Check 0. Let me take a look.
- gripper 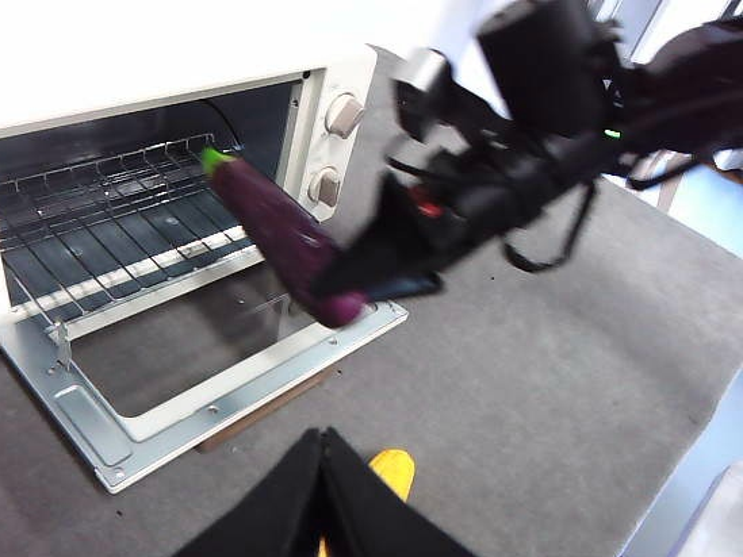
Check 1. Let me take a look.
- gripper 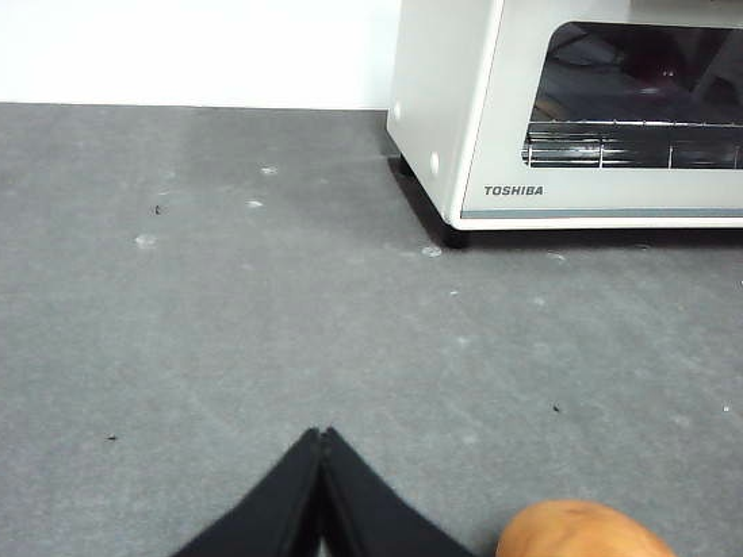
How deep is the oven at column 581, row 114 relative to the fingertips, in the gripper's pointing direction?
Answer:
30.4 cm
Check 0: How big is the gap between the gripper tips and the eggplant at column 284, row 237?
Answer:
28.9 cm
